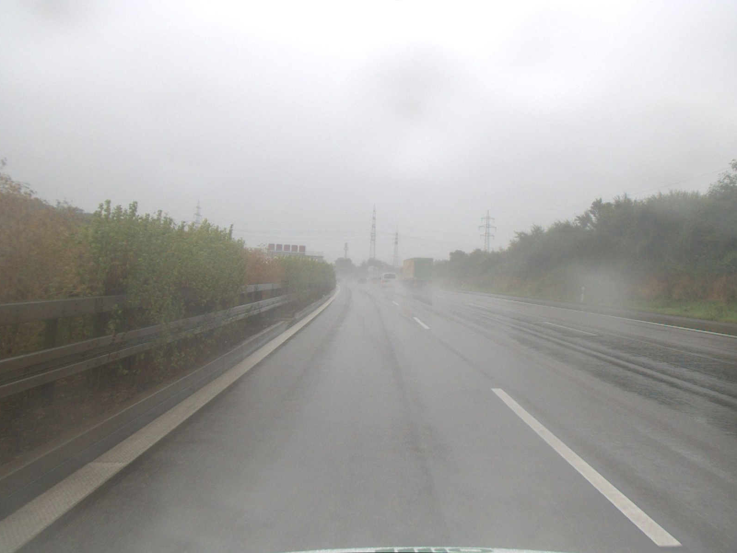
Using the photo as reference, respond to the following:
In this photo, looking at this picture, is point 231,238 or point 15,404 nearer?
point 15,404

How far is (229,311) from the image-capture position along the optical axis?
611 inches

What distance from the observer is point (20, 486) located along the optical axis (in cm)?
516

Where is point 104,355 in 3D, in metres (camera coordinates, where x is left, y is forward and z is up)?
(2.95, 8.45, -0.84)

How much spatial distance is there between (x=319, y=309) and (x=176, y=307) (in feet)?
73.1

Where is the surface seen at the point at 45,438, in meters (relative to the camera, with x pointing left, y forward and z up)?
(2.63, 6.16, -1.26)

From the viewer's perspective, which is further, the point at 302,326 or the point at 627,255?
the point at 627,255

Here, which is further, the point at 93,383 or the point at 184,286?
the point at 184,286

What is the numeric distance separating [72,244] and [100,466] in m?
4.40

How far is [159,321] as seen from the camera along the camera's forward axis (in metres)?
10.4

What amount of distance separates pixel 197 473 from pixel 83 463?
92 centimetres

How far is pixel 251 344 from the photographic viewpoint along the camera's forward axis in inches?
598

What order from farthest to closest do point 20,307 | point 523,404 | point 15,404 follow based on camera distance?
point 523,404
point 15,404
point 20,307

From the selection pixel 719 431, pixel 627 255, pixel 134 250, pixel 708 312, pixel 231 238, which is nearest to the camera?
pixel 719 431

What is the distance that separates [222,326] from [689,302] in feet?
99.9

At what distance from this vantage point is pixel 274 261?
27.5m

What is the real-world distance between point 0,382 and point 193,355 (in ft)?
15.8

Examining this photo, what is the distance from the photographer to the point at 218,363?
11896mm

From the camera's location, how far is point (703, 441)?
22.6 ft

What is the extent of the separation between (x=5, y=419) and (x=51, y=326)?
1057mm

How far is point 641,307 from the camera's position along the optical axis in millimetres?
37824

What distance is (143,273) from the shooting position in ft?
31.7

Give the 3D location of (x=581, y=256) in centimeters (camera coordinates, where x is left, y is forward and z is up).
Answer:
(-2011, 6968, 180)
